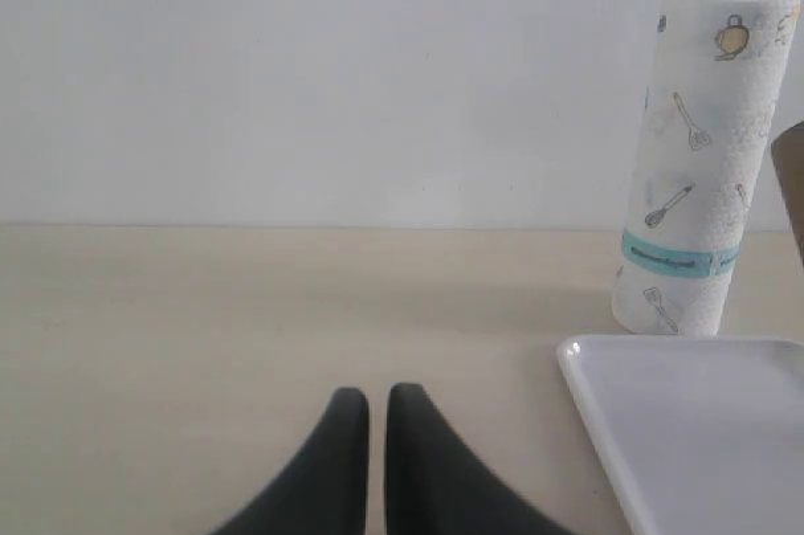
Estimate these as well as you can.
Prompt: How far off is the tray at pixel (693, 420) from whoever took this picture?
Response: 422 mm

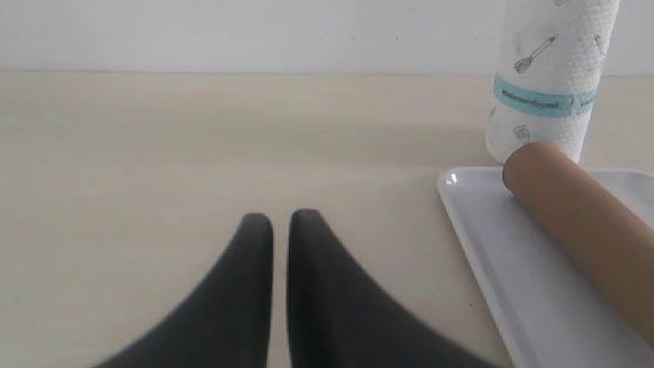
Prompt: How far off is the cardboard tube from whoever took this picture?
Response: 368 mm

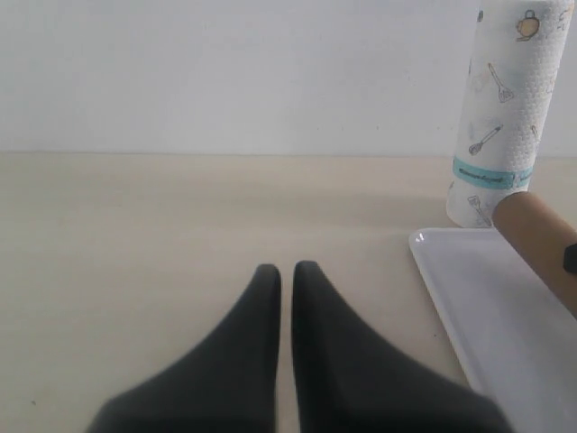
Prompt: How far off is the cardboard tube from whoever took this picture?
Response: 356 mm

